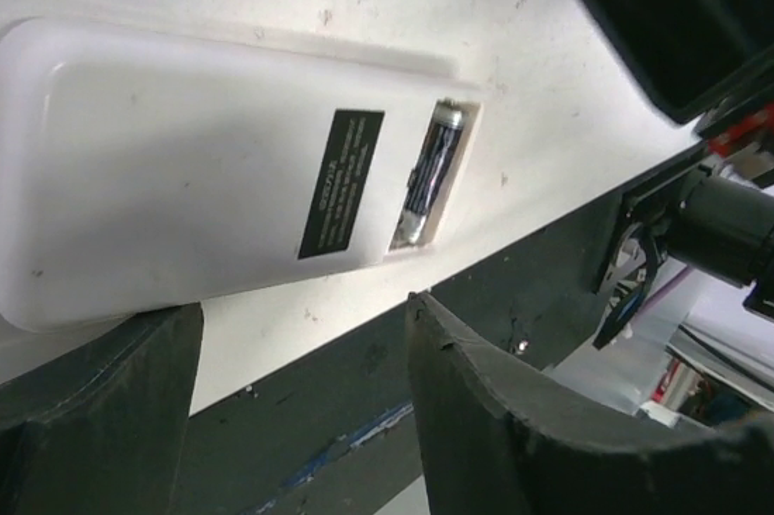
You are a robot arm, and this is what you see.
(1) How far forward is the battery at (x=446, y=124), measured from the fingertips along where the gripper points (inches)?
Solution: 1.9
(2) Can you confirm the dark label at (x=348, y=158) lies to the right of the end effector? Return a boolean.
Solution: True
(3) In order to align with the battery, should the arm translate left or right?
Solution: right
